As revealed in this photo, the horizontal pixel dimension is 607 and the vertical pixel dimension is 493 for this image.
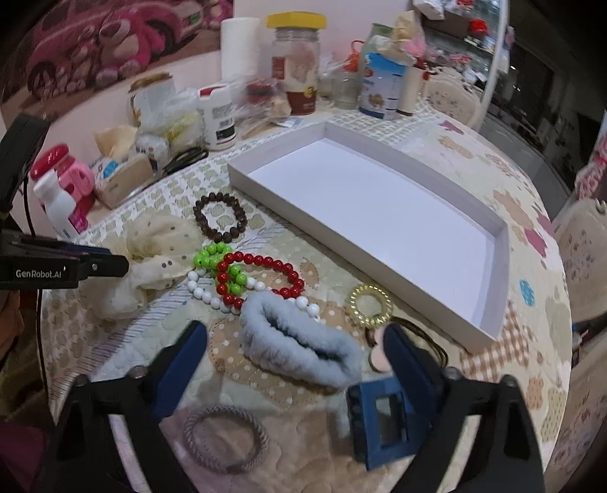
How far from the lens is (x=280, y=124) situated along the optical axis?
0.400 m

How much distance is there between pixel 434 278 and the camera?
201mm

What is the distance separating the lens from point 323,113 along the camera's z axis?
1.515 ft

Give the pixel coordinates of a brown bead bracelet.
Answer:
[197,214]

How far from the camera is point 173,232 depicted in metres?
0.193

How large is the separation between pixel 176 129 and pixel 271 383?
38.5cm

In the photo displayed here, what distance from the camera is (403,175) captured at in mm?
307

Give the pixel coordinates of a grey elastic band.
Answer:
(261, 436)

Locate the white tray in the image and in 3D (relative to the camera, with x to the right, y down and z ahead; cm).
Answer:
(360, 261), at (5.8, 0.2, 19.3)

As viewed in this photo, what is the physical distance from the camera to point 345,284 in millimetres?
198

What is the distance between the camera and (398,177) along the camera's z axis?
0.301 m

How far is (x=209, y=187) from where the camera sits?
273 millimetres

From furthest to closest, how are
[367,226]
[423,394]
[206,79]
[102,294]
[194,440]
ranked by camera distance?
[206,79] → [367,226] → [102,294] → [194,440] → [423,394]

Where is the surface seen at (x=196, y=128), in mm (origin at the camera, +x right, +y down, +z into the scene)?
(-158, -214, 314)

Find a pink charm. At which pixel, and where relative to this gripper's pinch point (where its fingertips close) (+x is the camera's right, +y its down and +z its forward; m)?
[377,356], offset (0.063, 0.037, 0.026)

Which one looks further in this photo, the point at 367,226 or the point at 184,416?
the point at 367,226

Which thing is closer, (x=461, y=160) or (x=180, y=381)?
(x=180, y=381)

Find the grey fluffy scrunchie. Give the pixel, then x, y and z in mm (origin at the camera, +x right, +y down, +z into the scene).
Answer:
[299, 341], at (4, 48, 129)

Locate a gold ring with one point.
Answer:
[354, 303]

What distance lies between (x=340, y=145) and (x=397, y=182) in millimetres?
120

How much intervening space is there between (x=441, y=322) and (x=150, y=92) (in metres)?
0.480

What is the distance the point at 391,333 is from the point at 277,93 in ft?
1.464

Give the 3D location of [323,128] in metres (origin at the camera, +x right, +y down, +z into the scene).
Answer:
(0.051, -0.221, 0.346)
